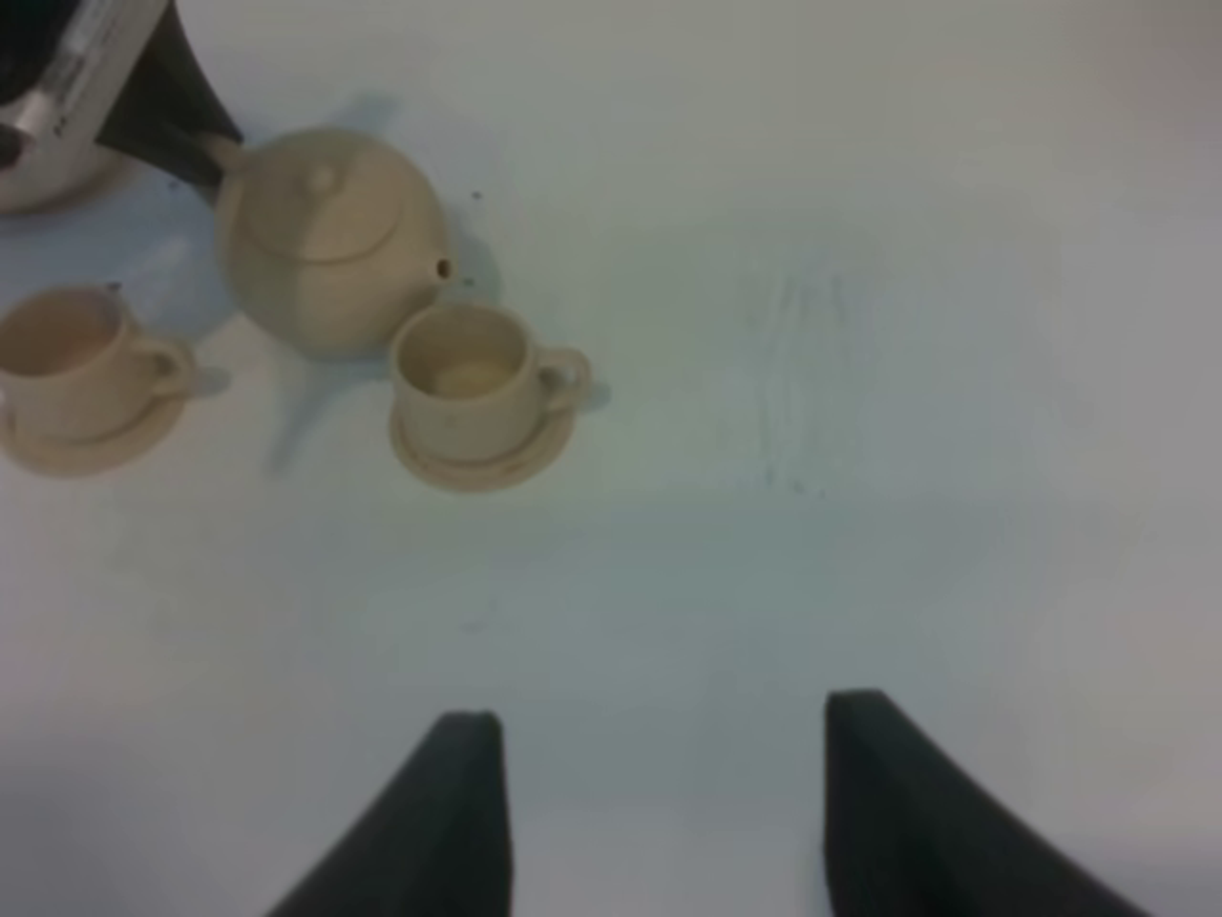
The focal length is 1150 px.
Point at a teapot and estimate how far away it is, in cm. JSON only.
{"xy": [333, 253], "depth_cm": 43.9}
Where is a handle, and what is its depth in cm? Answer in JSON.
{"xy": [569, 363], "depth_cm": 46.2}
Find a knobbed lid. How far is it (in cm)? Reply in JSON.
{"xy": [319, 190], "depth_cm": 43.5}
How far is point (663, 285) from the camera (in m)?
0.527
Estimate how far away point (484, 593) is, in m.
0.430
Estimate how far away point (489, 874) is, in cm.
10.5
